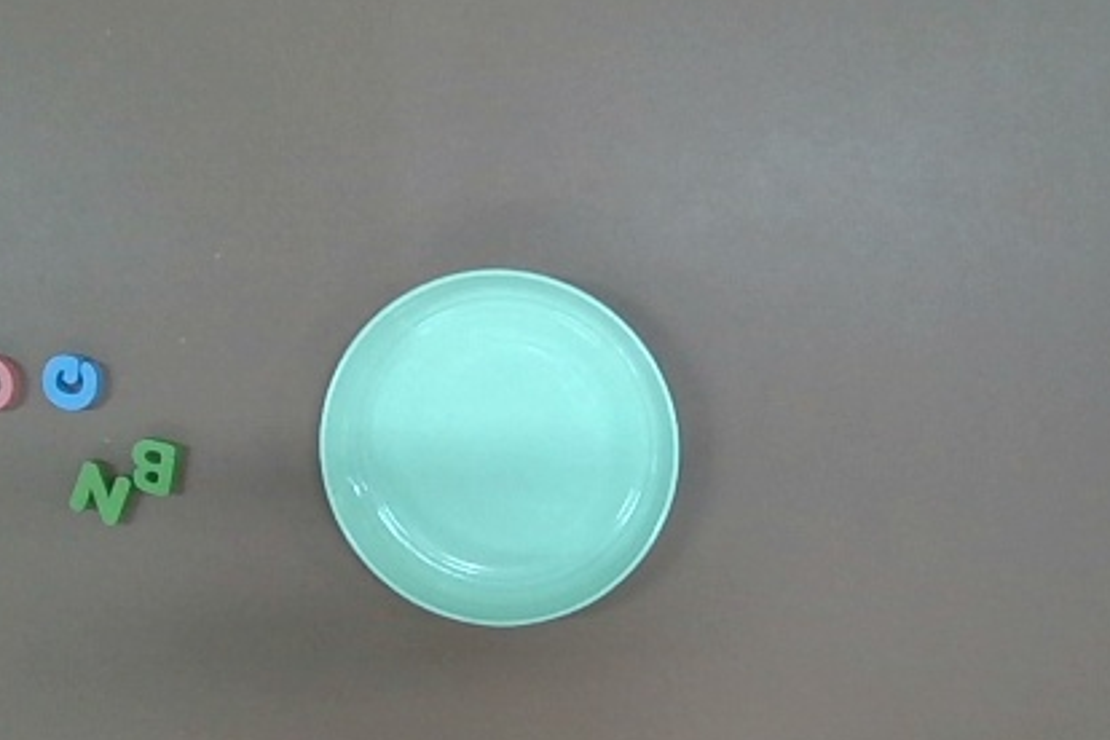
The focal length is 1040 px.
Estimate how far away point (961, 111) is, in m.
0.558
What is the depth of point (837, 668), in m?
0.619
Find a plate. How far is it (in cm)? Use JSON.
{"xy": [497, 411], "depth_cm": 58.9}
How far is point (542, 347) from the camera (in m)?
0.582
